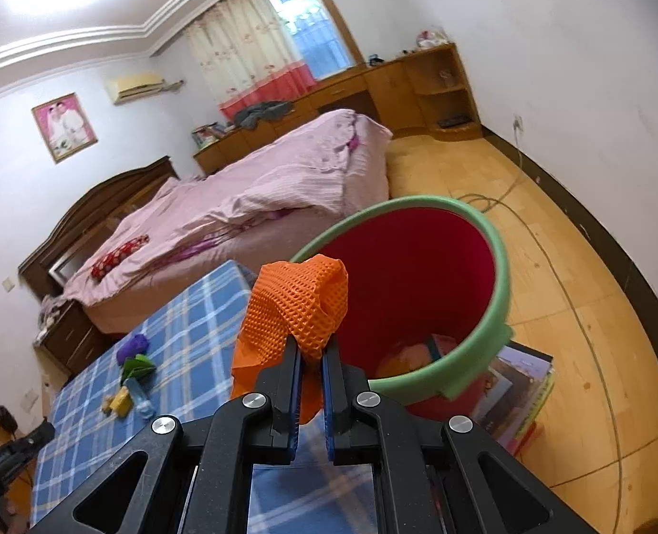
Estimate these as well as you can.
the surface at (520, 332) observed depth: 71.9 cm
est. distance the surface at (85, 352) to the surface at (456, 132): 321.4 cm
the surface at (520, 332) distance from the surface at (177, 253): 124.8 cm
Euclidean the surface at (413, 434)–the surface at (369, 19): 359.6 cm
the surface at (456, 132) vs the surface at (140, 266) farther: The surface at (456, 132)
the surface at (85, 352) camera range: 139.4 cm
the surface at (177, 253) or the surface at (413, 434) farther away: The surface at (177, 253)
